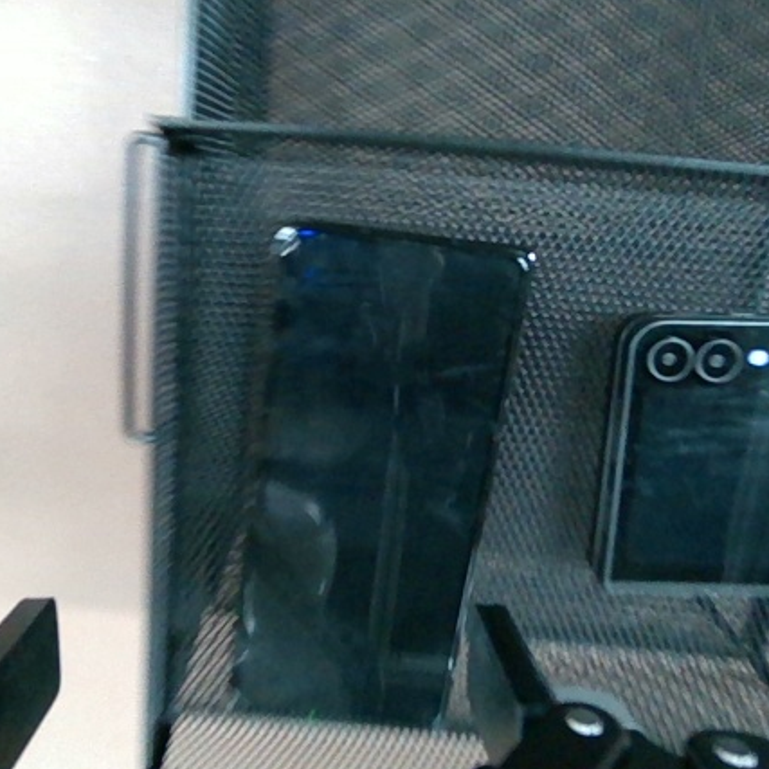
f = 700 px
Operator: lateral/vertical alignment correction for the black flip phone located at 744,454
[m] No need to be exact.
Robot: Shift it 0.13 meters right and 0.03 meters up.
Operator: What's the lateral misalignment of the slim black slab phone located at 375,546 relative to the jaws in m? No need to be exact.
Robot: It's 0.03 meters right.
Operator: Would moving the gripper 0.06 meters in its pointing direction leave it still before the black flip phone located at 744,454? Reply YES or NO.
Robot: NO
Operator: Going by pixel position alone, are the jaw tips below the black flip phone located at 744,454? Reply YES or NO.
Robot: YES.
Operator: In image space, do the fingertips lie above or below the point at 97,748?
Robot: The fingertips appear above the point at 97,748 in the photo.
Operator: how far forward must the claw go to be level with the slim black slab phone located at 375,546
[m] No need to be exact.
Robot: 0.05 meters more.
